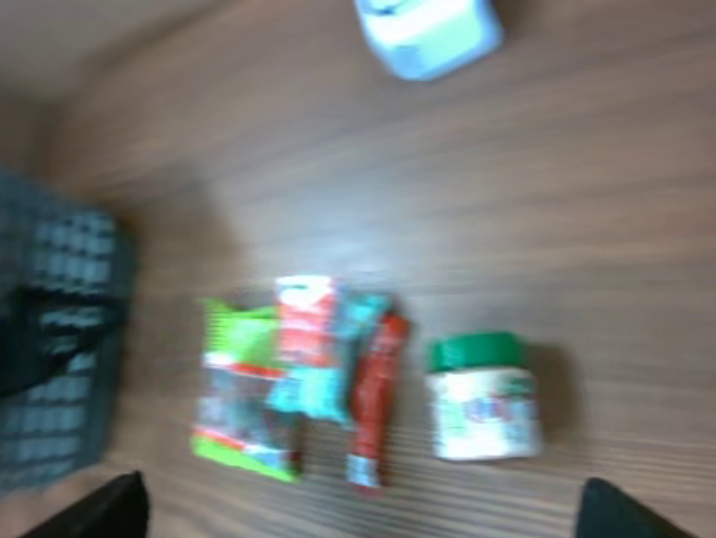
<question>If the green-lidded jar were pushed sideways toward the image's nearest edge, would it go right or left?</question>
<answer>right</answer>
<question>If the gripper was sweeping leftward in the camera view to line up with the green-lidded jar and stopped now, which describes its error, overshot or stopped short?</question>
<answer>overshot</answer>
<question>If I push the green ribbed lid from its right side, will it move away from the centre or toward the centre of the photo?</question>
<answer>toward the centre</answer>
